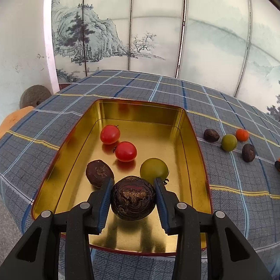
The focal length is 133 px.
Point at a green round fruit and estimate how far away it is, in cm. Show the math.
Location: (153, 170)
Edge pixels: (142, 163), (166, 178)
Span in the image = sqrt((166 - 142)^2 + (178 - 163)^2) = 28 px
Actual span ≈ 3.6 cm
Depth = focal length * actual span / span in the image = 133 * 3.6 / 28 = 17.1 cm
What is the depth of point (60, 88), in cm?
146.4
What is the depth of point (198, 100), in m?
0.40
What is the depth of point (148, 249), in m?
0.11
